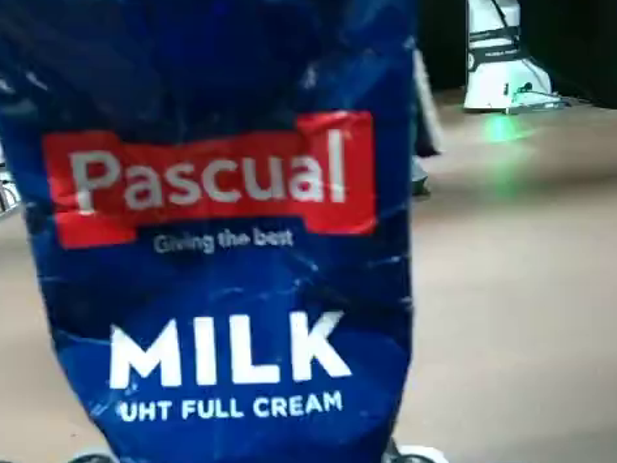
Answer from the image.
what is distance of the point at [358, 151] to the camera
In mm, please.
around 75 millimeters
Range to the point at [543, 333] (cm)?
around 32 centimeters
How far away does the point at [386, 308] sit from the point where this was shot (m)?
around 0.08 meters
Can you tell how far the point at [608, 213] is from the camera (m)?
around 0.51 meters
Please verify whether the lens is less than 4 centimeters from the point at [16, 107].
no
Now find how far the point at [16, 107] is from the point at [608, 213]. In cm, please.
around 55 centimeters
